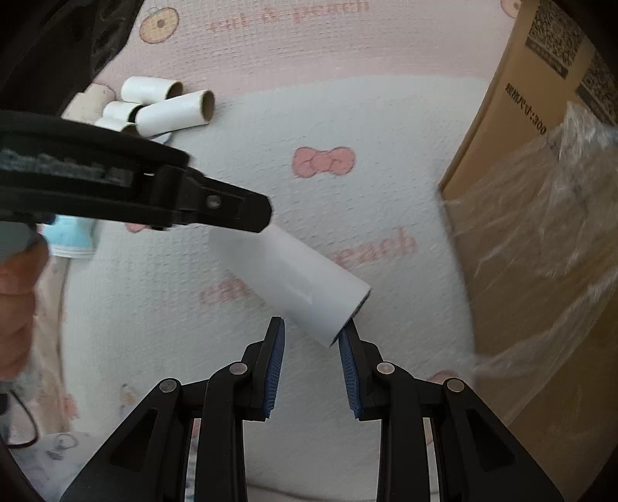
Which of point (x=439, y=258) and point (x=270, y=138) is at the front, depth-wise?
Point (x=439, y=258).

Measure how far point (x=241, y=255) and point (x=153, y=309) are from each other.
11.7 centimetres.

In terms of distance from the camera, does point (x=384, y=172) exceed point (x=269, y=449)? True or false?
True.

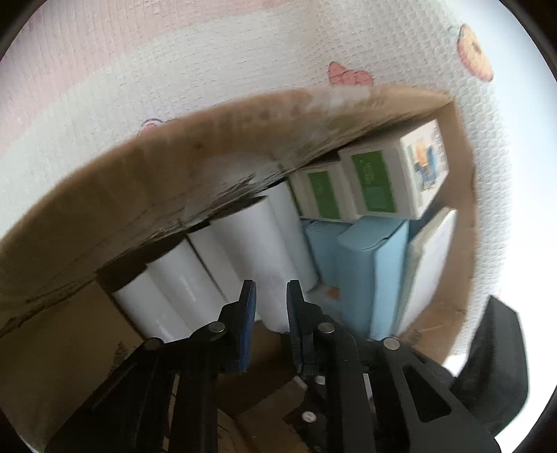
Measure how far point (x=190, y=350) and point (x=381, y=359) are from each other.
7.0 centimetres.

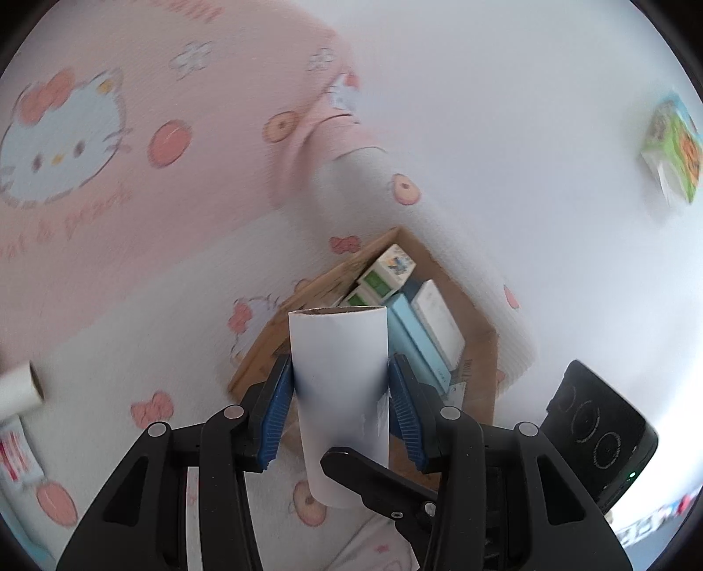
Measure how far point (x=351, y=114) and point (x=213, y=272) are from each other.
38.8 centimetres.

